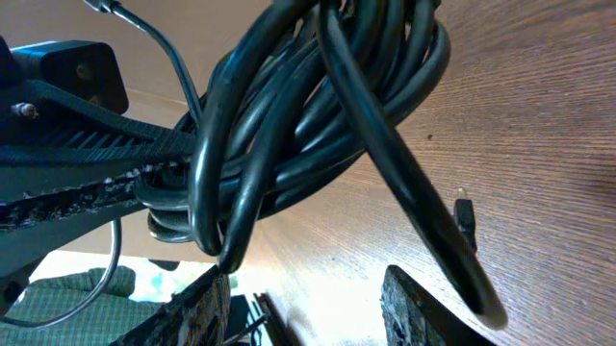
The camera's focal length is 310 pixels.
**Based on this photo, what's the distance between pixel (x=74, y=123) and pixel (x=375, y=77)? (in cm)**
12 centimeters.

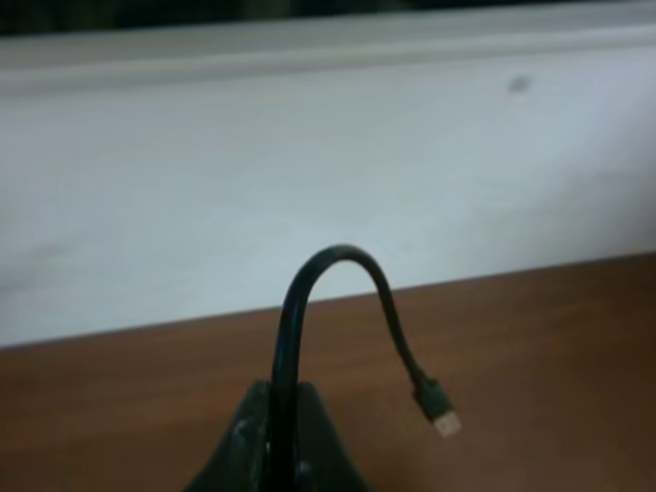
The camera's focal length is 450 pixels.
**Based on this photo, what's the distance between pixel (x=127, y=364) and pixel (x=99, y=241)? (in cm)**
19 centimeters.

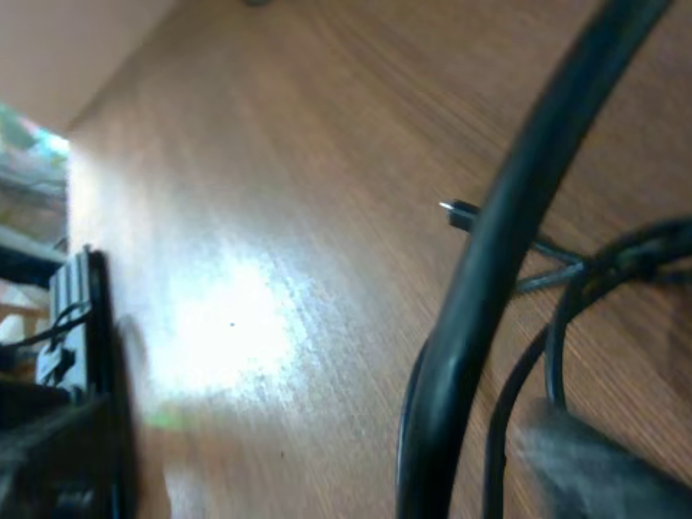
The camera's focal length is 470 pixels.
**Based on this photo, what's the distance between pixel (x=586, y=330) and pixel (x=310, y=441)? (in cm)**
15 centimeters.

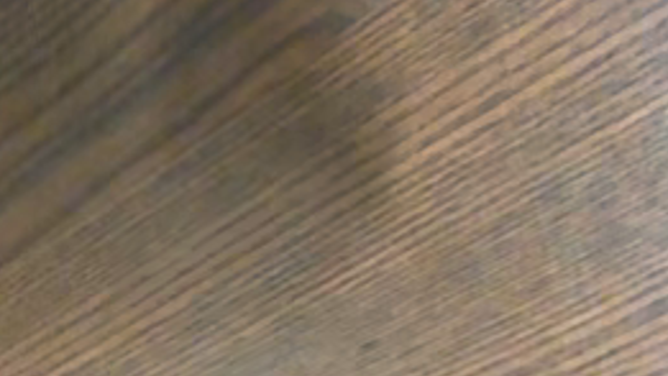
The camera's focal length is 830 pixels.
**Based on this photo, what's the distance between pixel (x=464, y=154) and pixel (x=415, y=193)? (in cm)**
1 centimeter.

